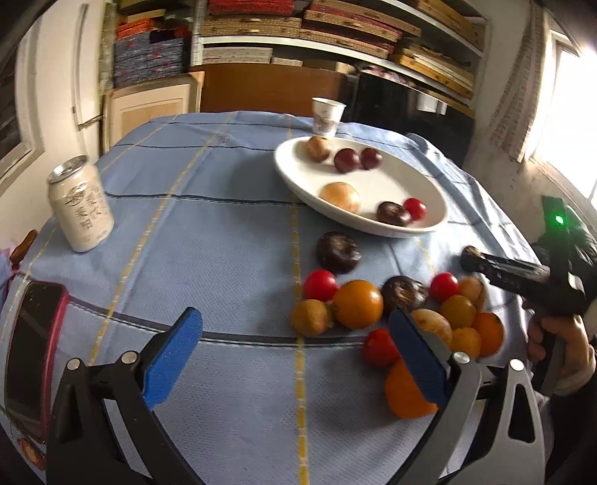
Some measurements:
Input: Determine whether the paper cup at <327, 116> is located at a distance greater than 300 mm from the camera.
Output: Yes.
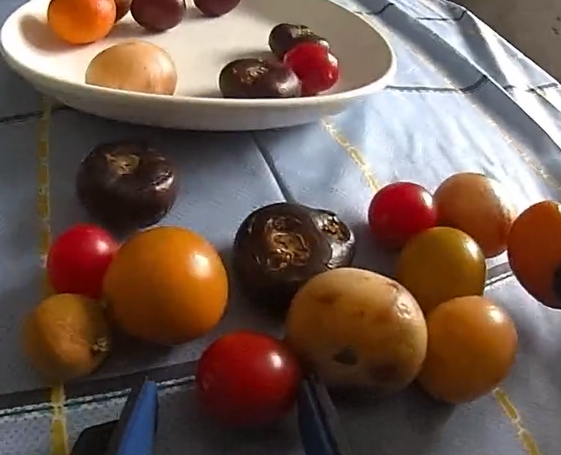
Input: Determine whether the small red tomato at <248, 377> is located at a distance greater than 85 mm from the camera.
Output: Yes.
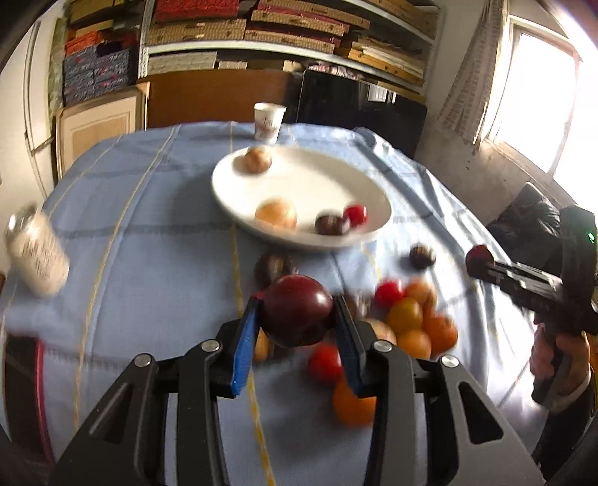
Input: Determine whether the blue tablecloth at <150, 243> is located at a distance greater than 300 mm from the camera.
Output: No.
